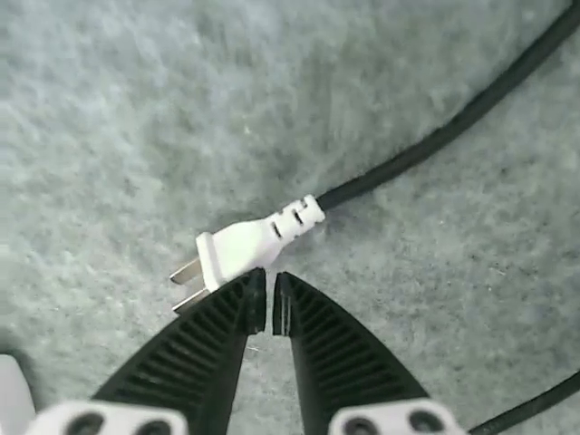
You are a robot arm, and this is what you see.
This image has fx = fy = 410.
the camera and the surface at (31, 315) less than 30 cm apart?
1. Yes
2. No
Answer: 1.
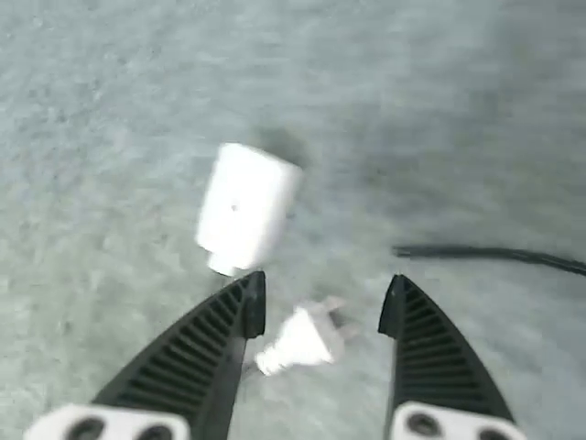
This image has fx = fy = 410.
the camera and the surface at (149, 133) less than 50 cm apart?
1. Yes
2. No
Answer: 1.
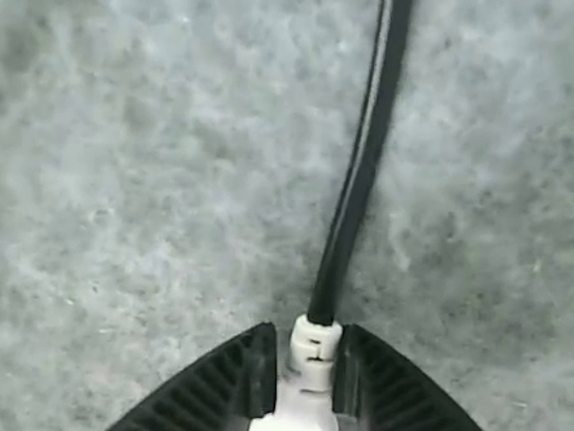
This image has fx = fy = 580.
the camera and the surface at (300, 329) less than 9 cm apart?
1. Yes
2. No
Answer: 2.
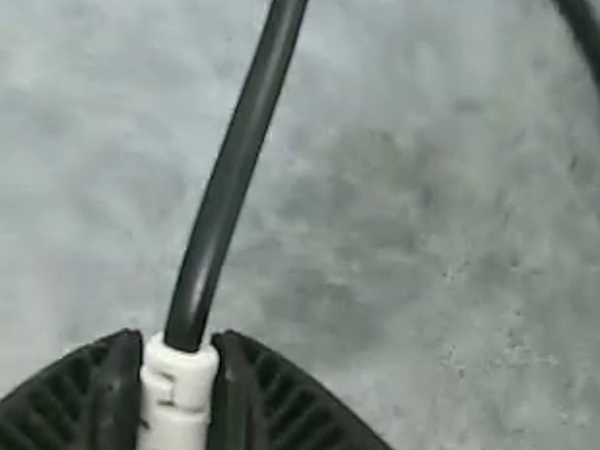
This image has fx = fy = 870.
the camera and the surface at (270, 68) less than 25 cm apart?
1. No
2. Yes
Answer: 2.
